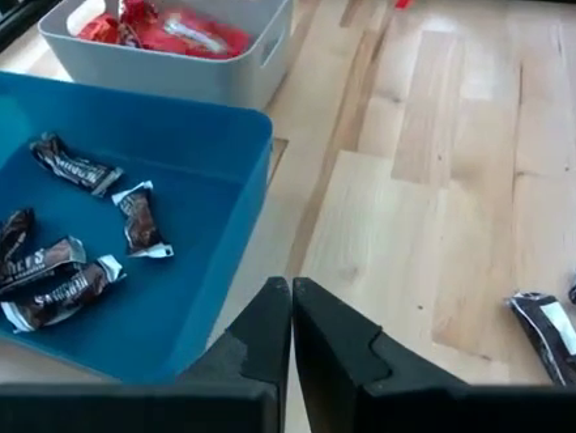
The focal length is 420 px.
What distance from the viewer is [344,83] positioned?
1.340ft

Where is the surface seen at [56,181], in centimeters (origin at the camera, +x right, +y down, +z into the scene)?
(-19.3, -2.9, 33.7)

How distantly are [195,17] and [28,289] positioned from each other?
30.0cm

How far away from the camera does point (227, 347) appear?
6.8 cm

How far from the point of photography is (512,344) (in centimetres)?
25.8

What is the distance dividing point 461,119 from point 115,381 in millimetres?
335

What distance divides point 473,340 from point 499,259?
64 mm

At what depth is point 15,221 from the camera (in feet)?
0.92

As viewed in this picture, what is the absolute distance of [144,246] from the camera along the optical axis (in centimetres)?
28.2

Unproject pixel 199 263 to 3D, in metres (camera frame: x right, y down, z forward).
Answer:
(-0.062, 0.033, 0.290)

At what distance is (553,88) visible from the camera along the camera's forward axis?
0.40 m

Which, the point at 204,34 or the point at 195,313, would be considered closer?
the point at 195,313

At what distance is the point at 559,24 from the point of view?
46.2cm

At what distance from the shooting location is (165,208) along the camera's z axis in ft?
1.04

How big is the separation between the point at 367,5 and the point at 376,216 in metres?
0.30

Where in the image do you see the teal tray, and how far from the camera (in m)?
(224, 245), 0.229 m

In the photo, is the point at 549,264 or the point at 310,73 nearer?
the point at 549,264

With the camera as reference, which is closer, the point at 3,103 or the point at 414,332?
the point at 414,332
